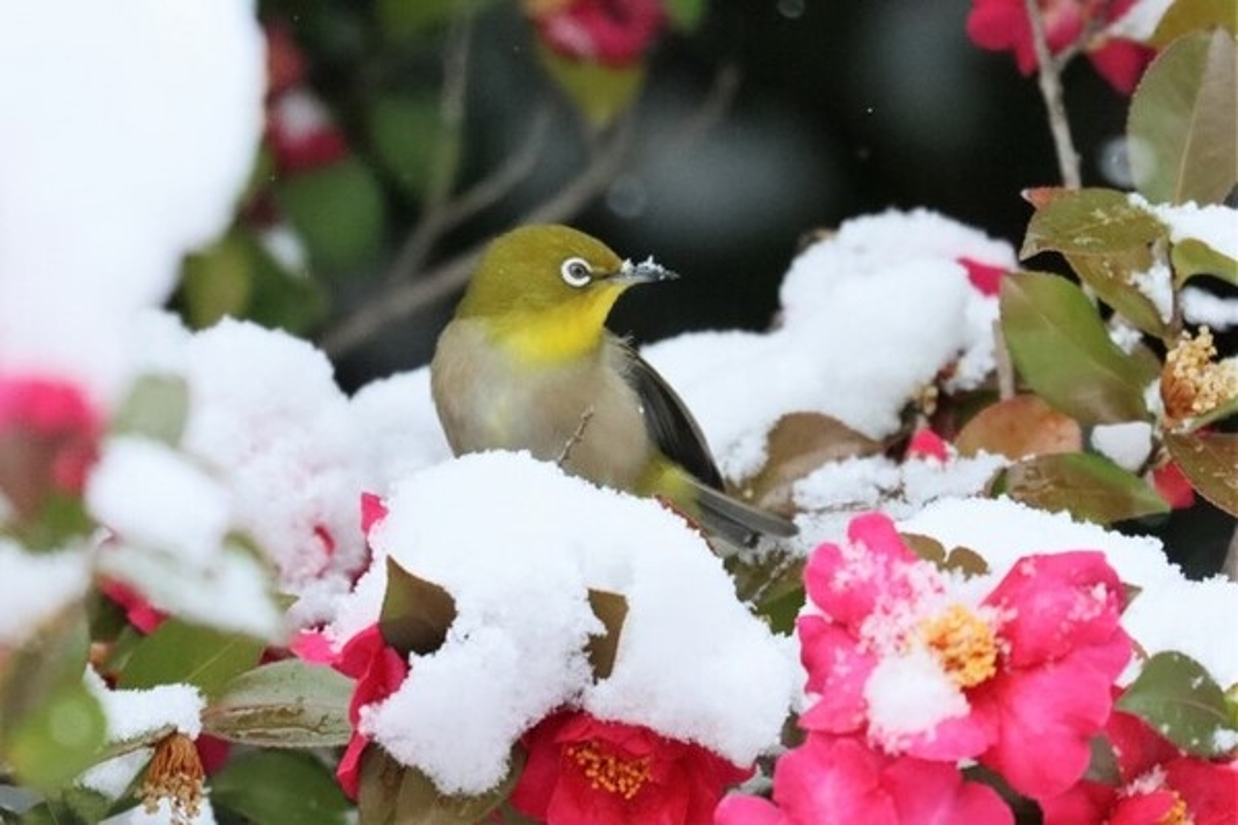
Query: Work out how far the green leaf located at <1082, 487> is from the camera's viewpoint. Report lengths in cm.
Result: 56.5 centimetres, roughly.
